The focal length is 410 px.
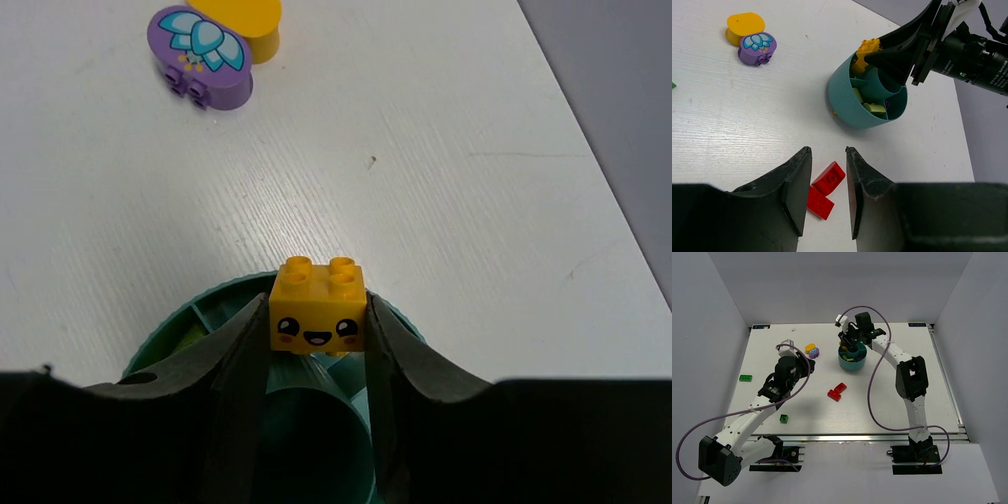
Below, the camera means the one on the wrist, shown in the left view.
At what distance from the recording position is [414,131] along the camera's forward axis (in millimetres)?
297

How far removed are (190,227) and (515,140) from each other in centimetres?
24.6

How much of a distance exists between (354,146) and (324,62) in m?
0.064

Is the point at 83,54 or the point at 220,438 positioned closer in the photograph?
the point at 220,438

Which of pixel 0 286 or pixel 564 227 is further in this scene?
pixel 564 227

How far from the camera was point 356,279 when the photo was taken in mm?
145

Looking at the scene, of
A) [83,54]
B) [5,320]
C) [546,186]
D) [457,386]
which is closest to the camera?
[457,386]

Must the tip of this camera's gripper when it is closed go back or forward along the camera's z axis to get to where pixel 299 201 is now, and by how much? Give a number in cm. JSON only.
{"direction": "forward", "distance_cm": 12.9}

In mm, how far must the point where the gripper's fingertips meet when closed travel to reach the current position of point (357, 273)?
18

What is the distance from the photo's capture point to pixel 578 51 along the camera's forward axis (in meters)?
0.306

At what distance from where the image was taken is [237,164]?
27.3 centimetres

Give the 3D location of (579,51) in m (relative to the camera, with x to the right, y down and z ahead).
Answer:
(0.183, -0.155, 0.305)

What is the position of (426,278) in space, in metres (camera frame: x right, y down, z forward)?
(0.064, 0.014, 0.290)

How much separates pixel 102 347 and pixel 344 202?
0.178m

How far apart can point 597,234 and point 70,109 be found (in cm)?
38.3

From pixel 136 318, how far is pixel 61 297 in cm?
4.6

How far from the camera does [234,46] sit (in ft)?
0.807

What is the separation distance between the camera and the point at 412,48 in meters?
0.302

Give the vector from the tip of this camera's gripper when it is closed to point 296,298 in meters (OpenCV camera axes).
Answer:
(-0.006, -0.003, -0.016)

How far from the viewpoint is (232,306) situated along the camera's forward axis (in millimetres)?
181

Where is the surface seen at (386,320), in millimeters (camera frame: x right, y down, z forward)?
(14, 18, 117)

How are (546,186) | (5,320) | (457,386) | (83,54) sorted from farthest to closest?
(546,186), (83,54), (5,320), (457,386)

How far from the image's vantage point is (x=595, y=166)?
12.71 inches

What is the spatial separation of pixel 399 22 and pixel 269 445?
29.5 centimetres

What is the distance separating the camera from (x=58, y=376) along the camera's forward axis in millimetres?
243

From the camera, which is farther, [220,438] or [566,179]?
[566,179]

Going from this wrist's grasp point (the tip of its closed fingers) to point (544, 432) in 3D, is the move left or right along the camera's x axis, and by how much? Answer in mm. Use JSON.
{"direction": "right", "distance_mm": 22}
